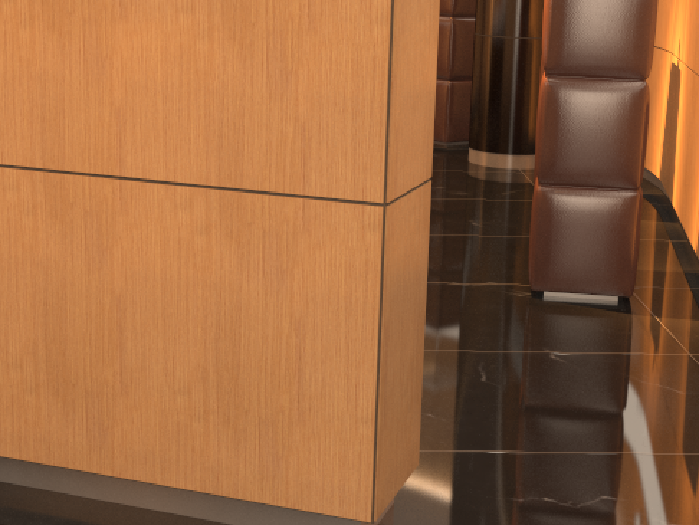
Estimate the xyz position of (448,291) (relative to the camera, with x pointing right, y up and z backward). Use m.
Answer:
(0.45, -0.13, -5.85)

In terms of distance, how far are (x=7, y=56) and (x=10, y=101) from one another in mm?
117

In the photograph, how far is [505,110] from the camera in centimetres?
895

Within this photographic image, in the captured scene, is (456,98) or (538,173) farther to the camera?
(456,98)

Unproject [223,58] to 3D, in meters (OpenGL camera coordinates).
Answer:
(-0.31, 0.51, -3.15)

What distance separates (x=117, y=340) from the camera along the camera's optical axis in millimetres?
3429

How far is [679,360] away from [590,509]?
1.49 meters

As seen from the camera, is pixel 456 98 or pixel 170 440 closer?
pixel 170 440

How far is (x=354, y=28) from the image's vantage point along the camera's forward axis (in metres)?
3.01

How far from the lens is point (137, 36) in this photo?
10.5 feet

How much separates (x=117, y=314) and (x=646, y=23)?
298 centimetres

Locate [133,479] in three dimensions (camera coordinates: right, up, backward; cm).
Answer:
(-58, -59, -351)

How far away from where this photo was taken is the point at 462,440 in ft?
13.5

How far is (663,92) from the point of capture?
323 inches

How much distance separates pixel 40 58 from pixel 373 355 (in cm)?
116

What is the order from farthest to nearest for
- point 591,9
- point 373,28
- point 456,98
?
point 456,98 > point 591,9 > point 373,28

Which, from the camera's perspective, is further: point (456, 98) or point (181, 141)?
point (456, 98)

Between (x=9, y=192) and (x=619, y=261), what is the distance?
307 cm

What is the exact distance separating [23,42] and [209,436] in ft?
3.74

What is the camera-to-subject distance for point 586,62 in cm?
547

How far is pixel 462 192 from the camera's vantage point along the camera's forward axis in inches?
321

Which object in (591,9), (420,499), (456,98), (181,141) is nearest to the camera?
(181,141)

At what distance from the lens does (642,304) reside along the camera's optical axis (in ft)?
18.8
